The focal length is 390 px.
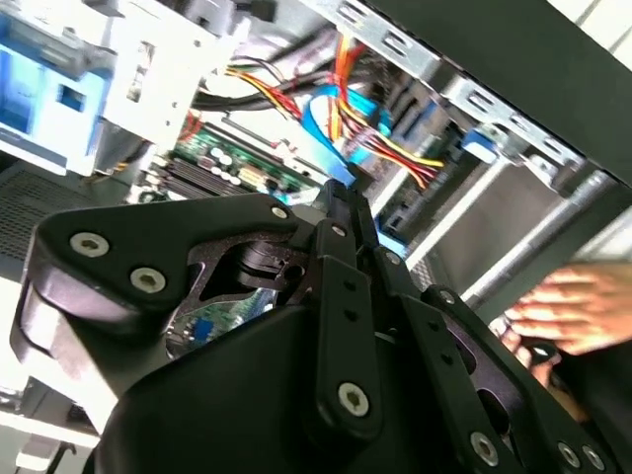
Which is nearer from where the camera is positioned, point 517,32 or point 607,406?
point 517,32

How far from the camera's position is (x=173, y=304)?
0.070 meters

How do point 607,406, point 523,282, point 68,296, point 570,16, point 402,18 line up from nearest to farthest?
point 68,296, point 402,18, point 523,282, point 570,16, point 607,406

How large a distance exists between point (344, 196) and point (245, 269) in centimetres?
6.3

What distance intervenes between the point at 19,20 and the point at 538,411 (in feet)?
0.766

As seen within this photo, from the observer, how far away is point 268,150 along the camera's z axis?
14.23 inches

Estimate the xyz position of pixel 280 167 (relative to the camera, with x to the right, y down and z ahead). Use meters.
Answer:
(-0.032, -0.064, 0.368)

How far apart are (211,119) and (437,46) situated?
0.233m

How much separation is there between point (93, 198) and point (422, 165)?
292mm

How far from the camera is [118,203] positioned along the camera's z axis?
0.362 metres

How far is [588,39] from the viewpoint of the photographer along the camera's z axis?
159 millimetres

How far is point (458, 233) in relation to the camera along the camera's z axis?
32.1 centimetres

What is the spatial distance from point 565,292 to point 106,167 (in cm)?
46.4

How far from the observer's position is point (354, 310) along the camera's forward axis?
8.6cm

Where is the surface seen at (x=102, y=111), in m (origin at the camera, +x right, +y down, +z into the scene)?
(-0.101, -0.059, 0.184)

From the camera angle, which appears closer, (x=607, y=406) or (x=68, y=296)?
(x=68, y=296)

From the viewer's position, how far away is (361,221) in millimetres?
145

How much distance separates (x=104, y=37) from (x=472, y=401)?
19.0cm

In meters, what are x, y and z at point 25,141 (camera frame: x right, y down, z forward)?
(-0.145, -0.047, 0.193)

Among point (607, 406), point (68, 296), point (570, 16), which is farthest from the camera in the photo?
point (607, 406)

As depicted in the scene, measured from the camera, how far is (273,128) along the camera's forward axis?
35.1cm

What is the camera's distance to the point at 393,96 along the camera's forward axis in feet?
0.969

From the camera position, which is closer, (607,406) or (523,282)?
(523,282)
